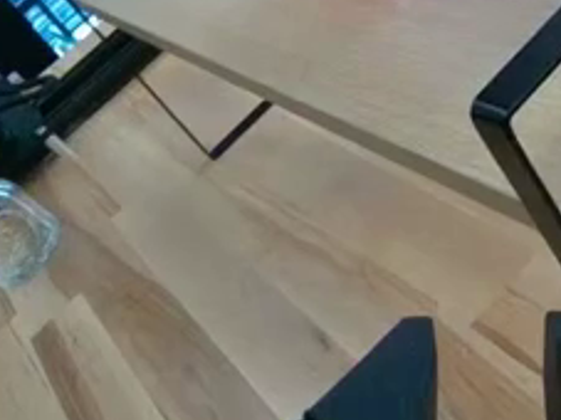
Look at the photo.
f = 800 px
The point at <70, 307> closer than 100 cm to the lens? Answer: Yep
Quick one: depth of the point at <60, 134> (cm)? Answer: 75.0 cm
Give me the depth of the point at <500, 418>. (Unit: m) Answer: 0.311 m
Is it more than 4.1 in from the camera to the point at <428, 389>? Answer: Nope
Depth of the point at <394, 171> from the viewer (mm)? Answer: 452 mm
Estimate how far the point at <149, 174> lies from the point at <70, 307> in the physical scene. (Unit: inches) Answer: 4.6 in
